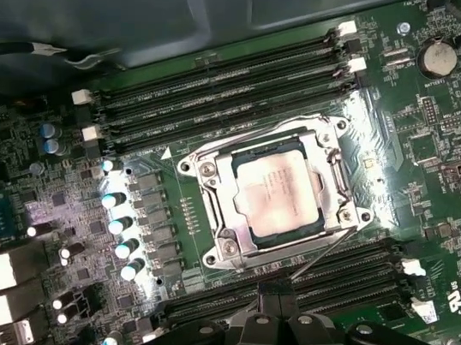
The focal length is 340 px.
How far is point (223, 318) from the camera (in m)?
0.19
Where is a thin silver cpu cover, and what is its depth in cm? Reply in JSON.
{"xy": [276, 189], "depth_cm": 19.1}
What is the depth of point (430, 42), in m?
0.20
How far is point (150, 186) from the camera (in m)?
0.19
